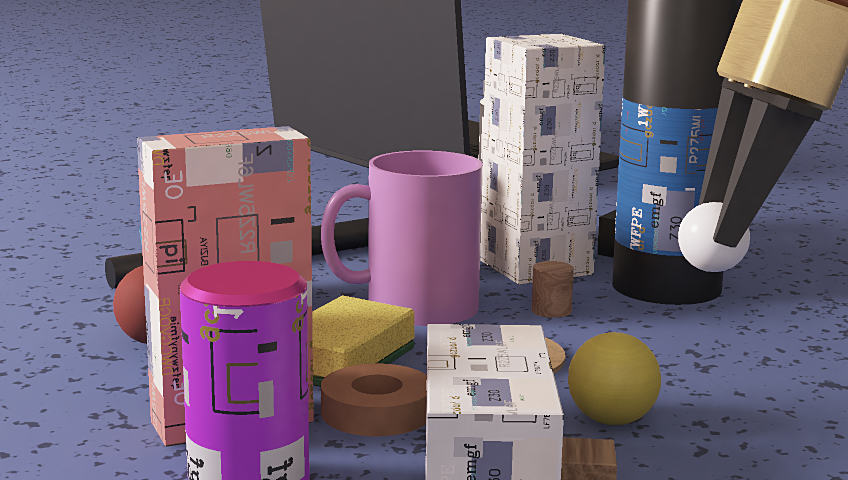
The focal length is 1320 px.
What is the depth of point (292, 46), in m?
1.504
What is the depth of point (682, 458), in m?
0.767
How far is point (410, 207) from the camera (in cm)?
95.2
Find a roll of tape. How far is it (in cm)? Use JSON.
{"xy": [374, 399], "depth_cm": 79.6}
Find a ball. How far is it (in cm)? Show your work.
Pixel: (704, 243)
Opposite edges: (686, 215), (738, 262)
Size in pixels = √((738 − 686)² + (262 − 215)²) = 70 px
Actual size ≈ 3.9 cm
Depth = focal length × actual size / size in pixels = 1320 × 3.9 / 70 = 73.5 cm
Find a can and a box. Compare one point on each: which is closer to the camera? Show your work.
Can: at (245, 372), depth ≈ 67.0 cm
Box: at (541, 153), depth ≈ 104.6 cm
Comparison: 67.0 < 104.6
Closer to the camera: can
